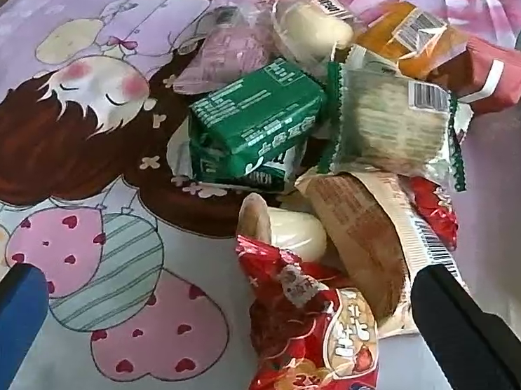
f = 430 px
> If the picture were rotated 90 degrees to the right, would the green packet at [253, 124] sit above or below the dark red packet at [488, 77]?
above
> If a divider is placed between the barcode at [433, 244] and the pale cup-shaped sweet at [281, 231], on which side of it in the image does the barcode at [433, 244] end up, left or right?
right
> Reading the photo row by row from the bottom, which of the pale cup-shaped sweet at [281, 231] or the green packet at [253, 124] would you reach first?
the pale cup-shaped sweet
> Sweeping your gaze from the left side of the picture, which of the barcode at [433, 244] or the red snack packet at [310, 339] would you notice later?
the barcode
> With x set to the orange packet at [410, 33]'s center column, would img[:, x:] contain the red snack packet at [310, 339]'s center?
no
> If a point cloud filter discards everything beyond a cutoff distance, which of the red snack packet at [310, 339] or the green packet at [253, 124] could survive while the other is cut?
the red snack packet
